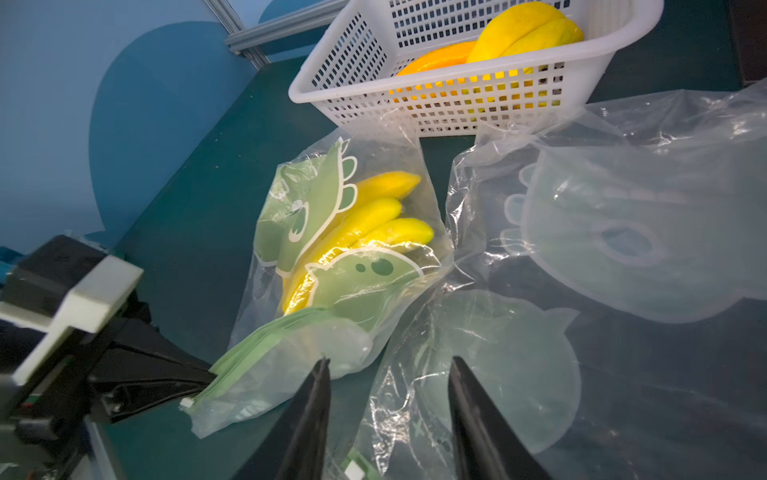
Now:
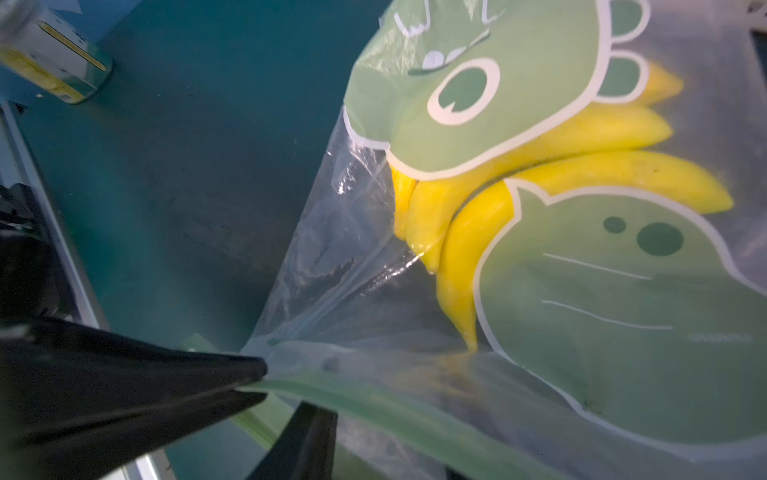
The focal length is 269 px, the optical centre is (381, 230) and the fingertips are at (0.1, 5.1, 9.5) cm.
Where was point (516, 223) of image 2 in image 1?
[316, 285]
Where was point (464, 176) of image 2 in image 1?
[295, 266]
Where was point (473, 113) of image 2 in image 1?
[302, 233]
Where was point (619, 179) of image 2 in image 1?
[361, 245]
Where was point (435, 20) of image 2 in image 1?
[291, 186]
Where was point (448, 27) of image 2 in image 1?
[300, 186]
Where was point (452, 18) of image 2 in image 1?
[300, 181]
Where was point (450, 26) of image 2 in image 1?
[300, 185]
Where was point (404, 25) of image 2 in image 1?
[275, 195]
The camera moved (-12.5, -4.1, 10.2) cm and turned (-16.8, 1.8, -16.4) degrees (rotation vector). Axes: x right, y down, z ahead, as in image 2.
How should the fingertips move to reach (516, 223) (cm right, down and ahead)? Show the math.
Same point in image 1: (316, 285)
Lens distortion: small
Without the rotation = (316, 285) rotated by (16.8, -1.8, 16.4) degrees = (306, 185)
Parallax in x = 306 - 516 = -210 px
Pixels from centre = 306 - 381 = -75 px
Depth = (focal length × move right - pixels from centre × move ahead) / parallax = (269 × (-12.5) - (-75) × 10.2) / (-210) = (-3362.5 - (-765)) / (-210) = -2597.5 / (-210) = 12.4 cm
Right of the camera = (x - centre x) × depth / focal length = (516 - 381) × 12.4 / 269 = 6.2 cm
Down from the camera = (y - centre y) × depth / focal length = (223 - 230) × 12.4 / 269 = -0.3 cm
From the fingertips = (right, down, depth) - fingertips = (6.2, -0.3, 12.4) - (0.1, 5.1, 9.5) = (6.1, -5.4, 2.9) cm
Between the fingers? no
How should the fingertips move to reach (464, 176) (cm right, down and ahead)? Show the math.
Same point in image 1: (295, 266)
Lens distortion: small
Without the rotation = (295, 266) rotated by (16.8, -1.8, 16.4) degrees = (289, 160)
Parallax in x = 289 - 464 = -175 px
Pixels from centre = 289 - 381 = -92 px
Depth = (focal length × move right - pixels from centre × move ahead) / parallax = (269 × (-12.5) - (-92) × 10.2) / (-175) = (-3362.5 - (-938.4)) / (-175) = -2424.1 / (-175) = 13.9 cm
Right of the camera ≈ 4.2 cm
Down from the camera ≈ -2.6 cm
From the fingertips = (right, down, depth) - fingertips = (4.2, -2.6, 13.9) - (0.1, 5.1, 9.5) = (4.1, -7.7, 4.4) cm
Between the fingers? no
